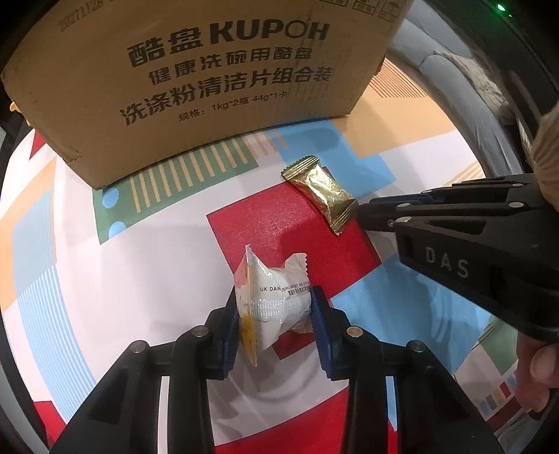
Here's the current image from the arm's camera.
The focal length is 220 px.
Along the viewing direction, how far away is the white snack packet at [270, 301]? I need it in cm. Approximately 8.7 centimetres.
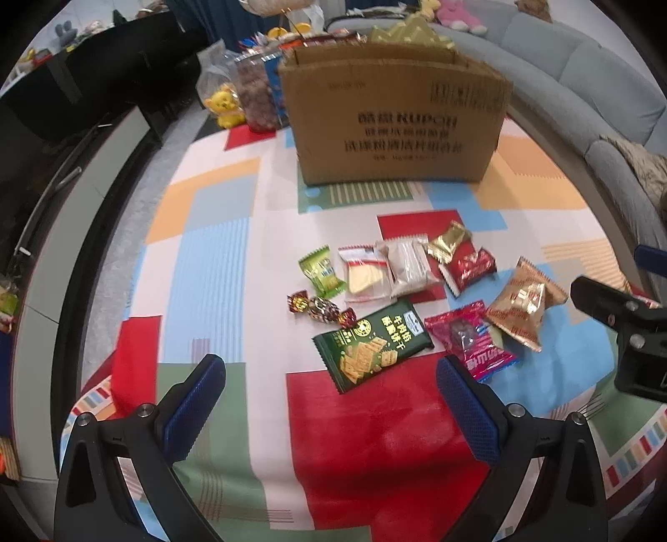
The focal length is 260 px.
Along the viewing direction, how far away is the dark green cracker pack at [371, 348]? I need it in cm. Approximately 19.5 centimetres.
